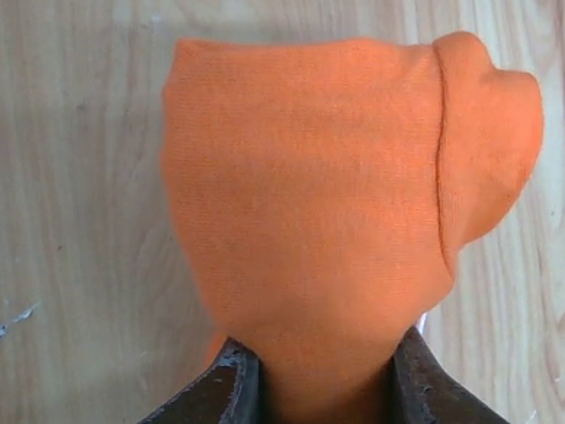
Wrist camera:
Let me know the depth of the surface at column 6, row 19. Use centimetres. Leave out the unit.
15.1
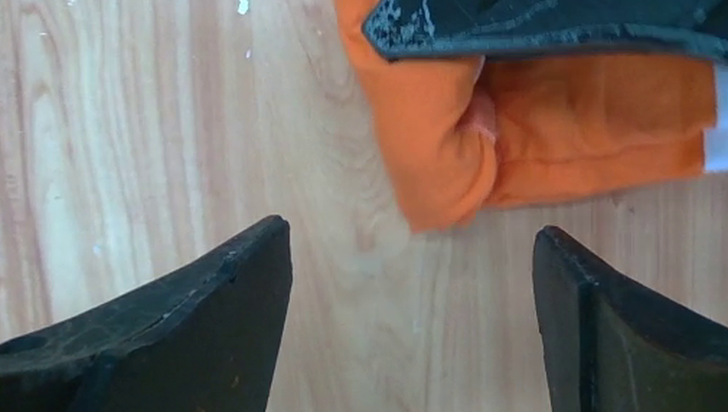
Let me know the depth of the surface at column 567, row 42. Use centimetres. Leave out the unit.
13.1
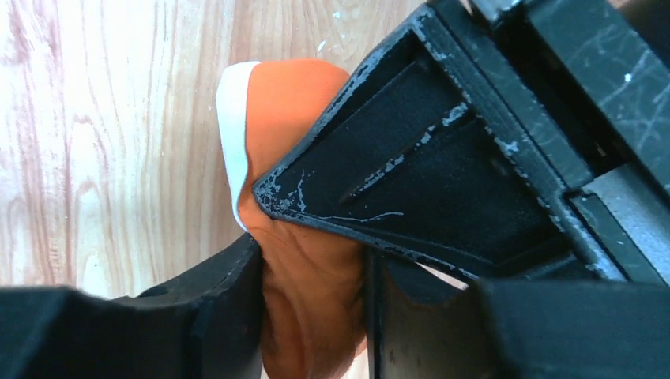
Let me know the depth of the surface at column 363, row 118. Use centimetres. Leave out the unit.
9.3
